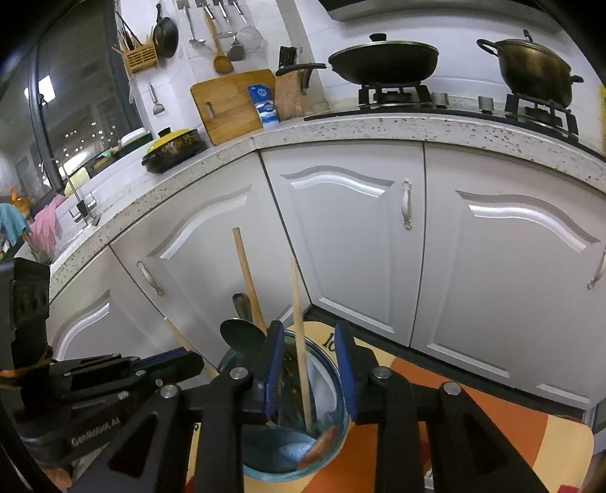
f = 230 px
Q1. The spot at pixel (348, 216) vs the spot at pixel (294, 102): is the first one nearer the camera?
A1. Yes

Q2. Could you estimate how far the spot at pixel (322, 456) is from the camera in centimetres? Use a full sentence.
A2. From the viewpoint of this photo, the spot at pixel (322, 456) is 12.4 centimeters away.

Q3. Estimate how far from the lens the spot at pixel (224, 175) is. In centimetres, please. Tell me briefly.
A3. The spot at pixel (224, 175) sits 54.7 centimeters from the camera.

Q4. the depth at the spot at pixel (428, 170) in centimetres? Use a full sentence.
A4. The spot at pixel (428, 170) is at a depth of 34.7 centimeters.

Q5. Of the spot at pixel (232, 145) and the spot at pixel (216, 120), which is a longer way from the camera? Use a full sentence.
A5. Depth comparison of the spot at pixel (232, 145) and the spot at pixel (216, 120): the farther is the spot at pixel (216, 120).

